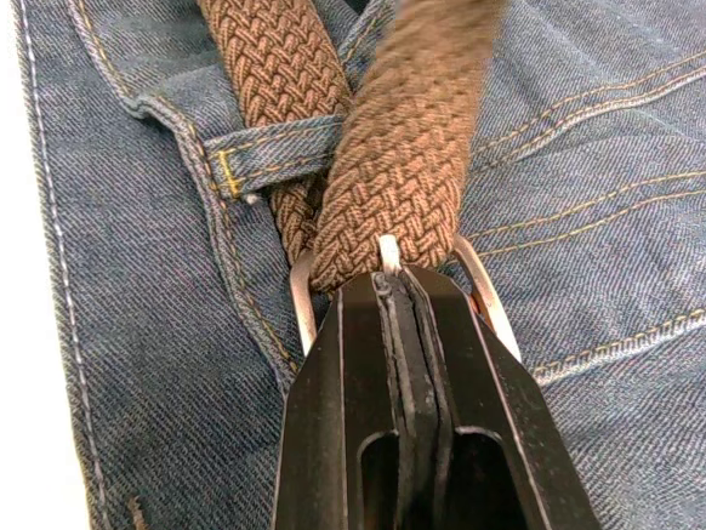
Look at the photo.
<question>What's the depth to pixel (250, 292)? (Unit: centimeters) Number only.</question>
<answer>10.8</answer>
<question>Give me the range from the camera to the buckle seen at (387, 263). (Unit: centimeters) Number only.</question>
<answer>9.4</answer>
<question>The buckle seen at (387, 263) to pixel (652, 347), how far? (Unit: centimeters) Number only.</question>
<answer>7.5</answer>
